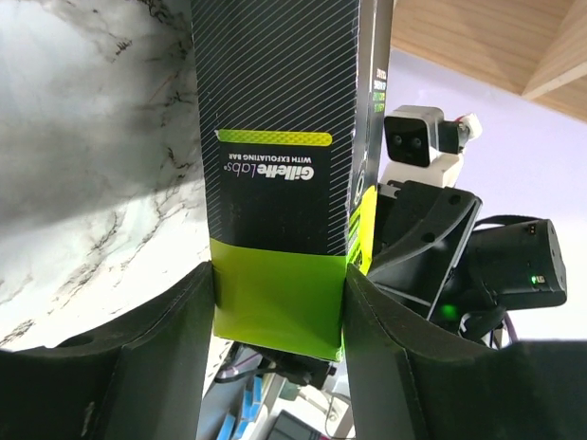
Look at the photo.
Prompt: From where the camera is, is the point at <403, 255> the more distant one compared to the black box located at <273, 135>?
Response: yes

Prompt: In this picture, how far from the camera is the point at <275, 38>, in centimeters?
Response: 10.5 centimeters

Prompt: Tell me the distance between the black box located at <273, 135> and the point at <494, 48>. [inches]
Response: 19.5 inches

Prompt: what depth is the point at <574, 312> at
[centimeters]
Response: 73.9 centimeters

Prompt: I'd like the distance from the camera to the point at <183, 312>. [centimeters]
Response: 10.2 centimeters

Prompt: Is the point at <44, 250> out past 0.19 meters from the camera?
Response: no

